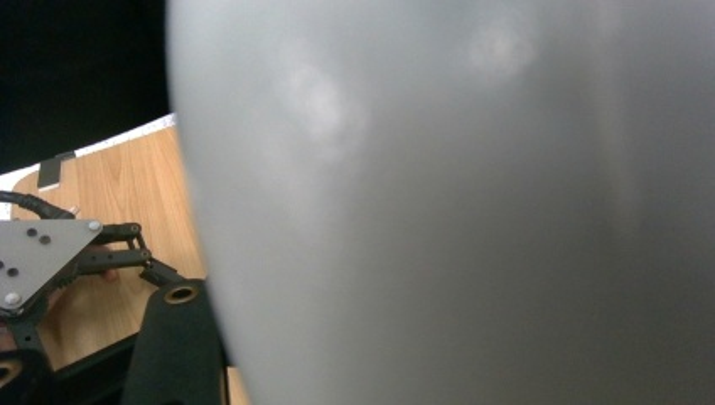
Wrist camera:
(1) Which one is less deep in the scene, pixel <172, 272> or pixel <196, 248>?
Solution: Pixel <172, 272>
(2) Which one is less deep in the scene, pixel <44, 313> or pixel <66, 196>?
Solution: Pixel <44, 313>
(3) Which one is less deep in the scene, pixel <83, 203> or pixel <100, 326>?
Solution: Pixel <100, 326>
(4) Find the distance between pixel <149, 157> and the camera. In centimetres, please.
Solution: Around 42.3 cm
